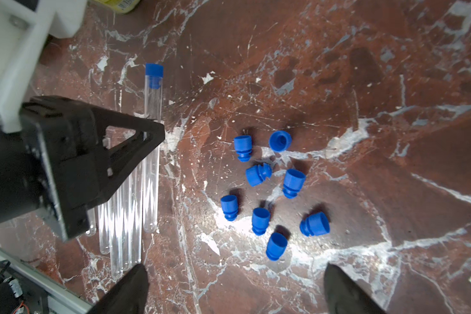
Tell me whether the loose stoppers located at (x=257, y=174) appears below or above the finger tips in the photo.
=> above
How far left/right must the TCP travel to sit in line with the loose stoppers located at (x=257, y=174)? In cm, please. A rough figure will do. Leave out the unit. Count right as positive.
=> 2
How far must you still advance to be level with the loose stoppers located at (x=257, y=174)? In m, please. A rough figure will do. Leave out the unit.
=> 0.09
